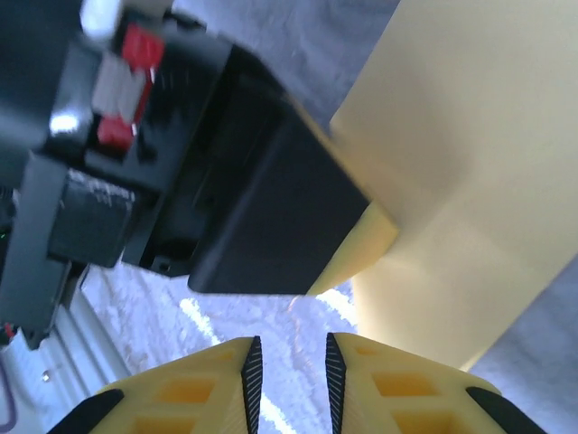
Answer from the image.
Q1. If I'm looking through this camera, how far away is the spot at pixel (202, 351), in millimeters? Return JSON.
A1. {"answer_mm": 80}

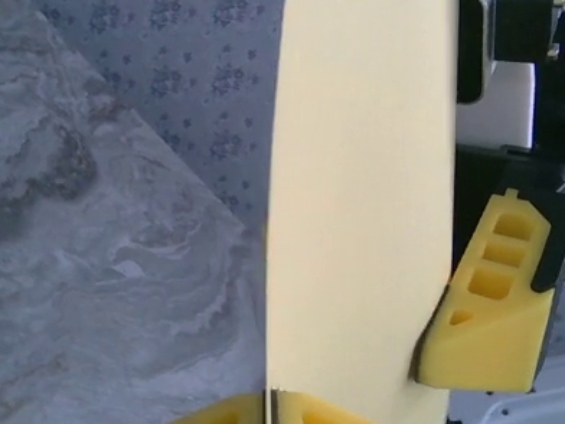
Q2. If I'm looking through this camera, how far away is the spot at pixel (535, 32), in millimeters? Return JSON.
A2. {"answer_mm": 181}

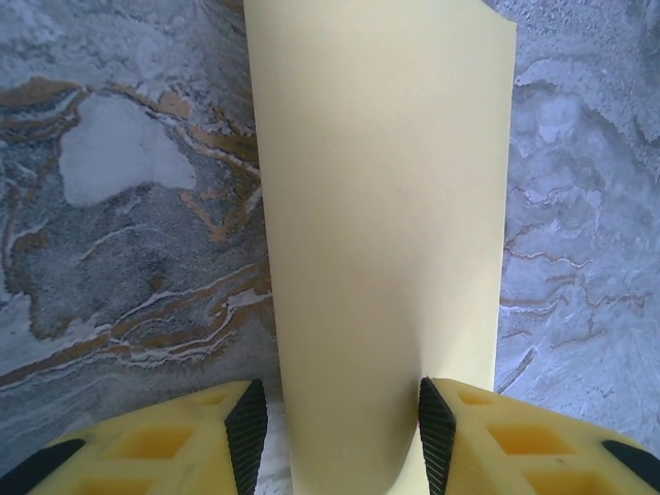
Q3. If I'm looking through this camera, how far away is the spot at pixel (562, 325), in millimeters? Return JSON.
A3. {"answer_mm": 165}

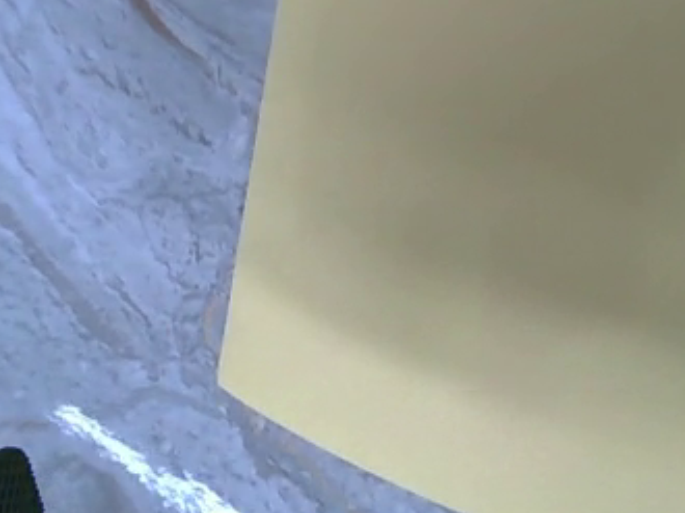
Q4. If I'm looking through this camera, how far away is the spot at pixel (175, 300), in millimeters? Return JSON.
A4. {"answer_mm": 151}

